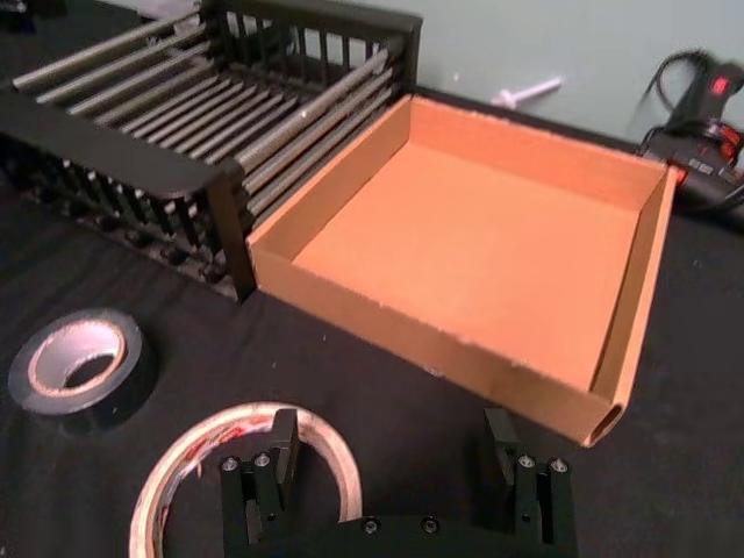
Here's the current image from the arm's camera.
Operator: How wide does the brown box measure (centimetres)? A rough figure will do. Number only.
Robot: 20
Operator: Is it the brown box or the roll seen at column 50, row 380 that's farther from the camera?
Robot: brown box
